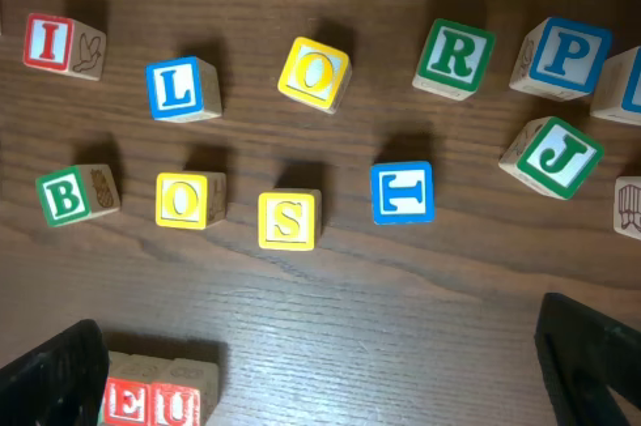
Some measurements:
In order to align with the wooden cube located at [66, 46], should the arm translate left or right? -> left
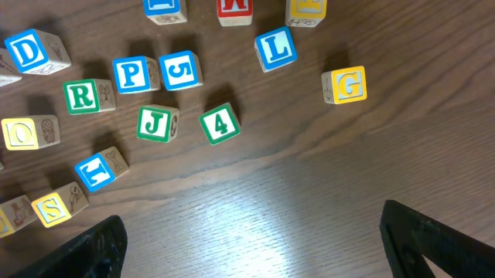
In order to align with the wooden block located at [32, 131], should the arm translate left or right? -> left
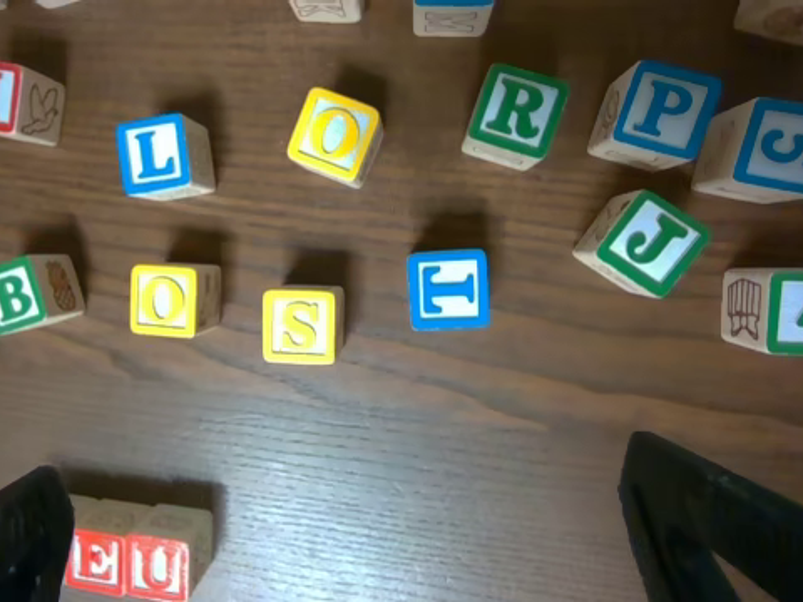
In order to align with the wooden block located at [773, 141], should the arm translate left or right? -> right
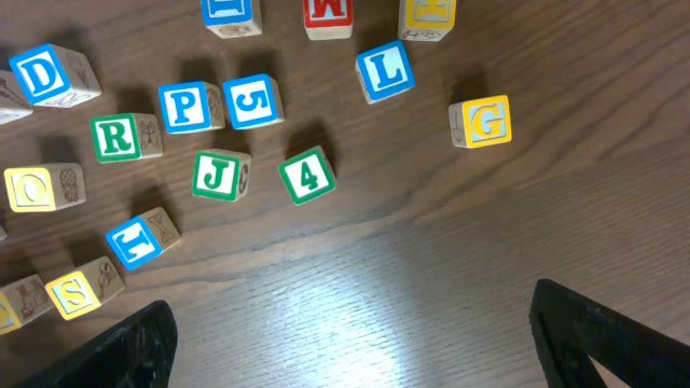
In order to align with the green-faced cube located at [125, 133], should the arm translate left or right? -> left
